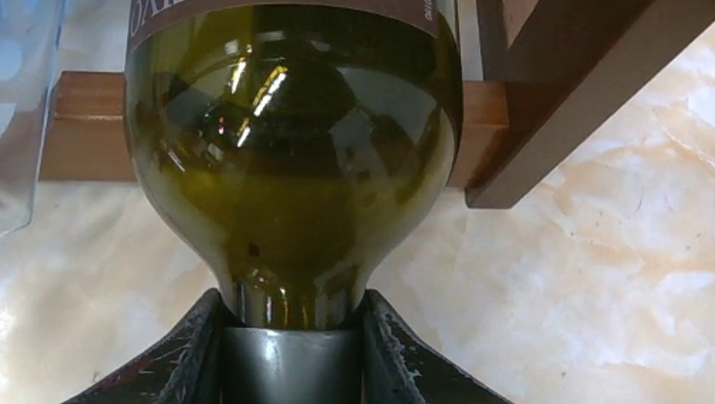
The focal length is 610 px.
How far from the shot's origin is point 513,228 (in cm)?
20.1

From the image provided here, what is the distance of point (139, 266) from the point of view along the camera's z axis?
18.3cm

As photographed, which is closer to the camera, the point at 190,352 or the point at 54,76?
the point at 190,352

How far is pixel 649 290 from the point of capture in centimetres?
19.9

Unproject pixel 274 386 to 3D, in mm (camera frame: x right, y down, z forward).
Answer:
(-15, 34, 110)

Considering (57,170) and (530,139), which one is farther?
(57,170)

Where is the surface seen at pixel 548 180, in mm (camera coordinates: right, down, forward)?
(63, -7, 208)

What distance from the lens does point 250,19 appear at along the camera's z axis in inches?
4.09

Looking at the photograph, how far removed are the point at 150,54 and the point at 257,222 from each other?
0.04 meters

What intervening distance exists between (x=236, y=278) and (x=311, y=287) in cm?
1.5

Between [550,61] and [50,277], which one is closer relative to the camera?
[550,61]

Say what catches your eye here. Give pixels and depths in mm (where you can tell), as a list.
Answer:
- dark green glass wine bottle [294, 130]
- beige marble-look table [704, 230]: 208 mm

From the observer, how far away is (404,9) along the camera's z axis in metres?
0.11

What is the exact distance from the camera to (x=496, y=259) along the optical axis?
0.645 ft

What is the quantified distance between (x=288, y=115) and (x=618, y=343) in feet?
0.46

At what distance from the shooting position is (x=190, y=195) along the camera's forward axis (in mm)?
111

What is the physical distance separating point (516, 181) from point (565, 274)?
0.129 ft

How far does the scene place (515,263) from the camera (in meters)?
0.20
